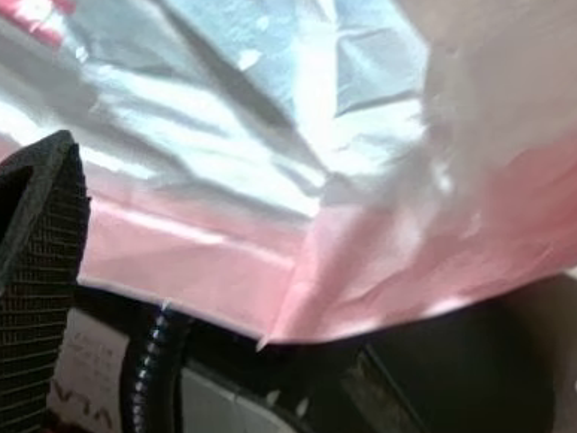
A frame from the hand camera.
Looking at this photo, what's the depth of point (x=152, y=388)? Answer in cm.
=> Its depth is about 40.1 centimeters.
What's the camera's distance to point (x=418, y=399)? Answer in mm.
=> Close to 441 millimeters.
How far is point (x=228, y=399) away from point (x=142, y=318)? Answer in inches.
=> 1.9 inches or so.
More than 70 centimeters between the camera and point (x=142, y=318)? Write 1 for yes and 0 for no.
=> 0
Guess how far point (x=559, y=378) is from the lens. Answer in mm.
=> The camera is 650 millimeters from point (x=559, y=378).
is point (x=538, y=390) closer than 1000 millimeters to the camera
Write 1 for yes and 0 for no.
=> 1
